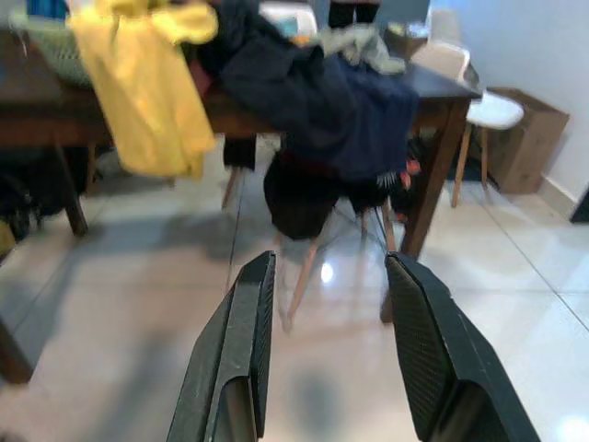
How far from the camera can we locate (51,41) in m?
0.50

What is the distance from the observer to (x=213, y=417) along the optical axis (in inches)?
2.47

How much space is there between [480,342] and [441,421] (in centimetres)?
1.8

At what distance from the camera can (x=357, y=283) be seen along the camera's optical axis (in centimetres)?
113.8

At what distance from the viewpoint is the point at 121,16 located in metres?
0.47

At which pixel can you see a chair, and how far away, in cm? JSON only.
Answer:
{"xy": [305, 274], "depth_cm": 96.7}

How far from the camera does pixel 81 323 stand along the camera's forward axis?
935mm

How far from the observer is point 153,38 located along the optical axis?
0.47 metres

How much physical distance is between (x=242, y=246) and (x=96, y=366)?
1.746ft

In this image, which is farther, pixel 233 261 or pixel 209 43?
pixel 233 261

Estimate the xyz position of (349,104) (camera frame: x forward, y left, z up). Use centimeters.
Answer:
(56.7, -8.4, 17.2)

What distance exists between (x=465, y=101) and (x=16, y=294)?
1180 mm

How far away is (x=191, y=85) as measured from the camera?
19.77 inches

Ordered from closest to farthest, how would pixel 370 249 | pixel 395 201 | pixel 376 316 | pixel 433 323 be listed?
pixel 433 323, pixel 395 201, pixel 376 316, pixel 370 249

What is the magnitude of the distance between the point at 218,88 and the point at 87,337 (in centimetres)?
72.0

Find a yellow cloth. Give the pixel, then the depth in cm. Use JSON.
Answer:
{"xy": [138, 83], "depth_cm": 47.2}

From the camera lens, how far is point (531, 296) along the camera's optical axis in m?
1.13

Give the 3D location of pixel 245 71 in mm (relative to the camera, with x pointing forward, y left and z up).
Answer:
(534, 72, 210)

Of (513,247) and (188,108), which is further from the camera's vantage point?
(513,247)
